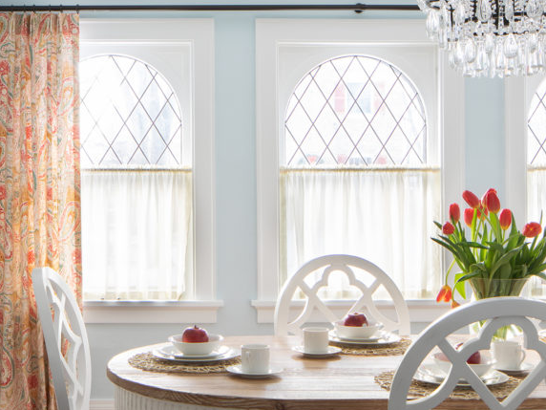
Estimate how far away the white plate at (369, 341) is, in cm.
252.1
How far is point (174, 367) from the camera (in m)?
2.153
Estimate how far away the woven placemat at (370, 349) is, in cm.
242.0
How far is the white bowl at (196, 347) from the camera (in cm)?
222.1
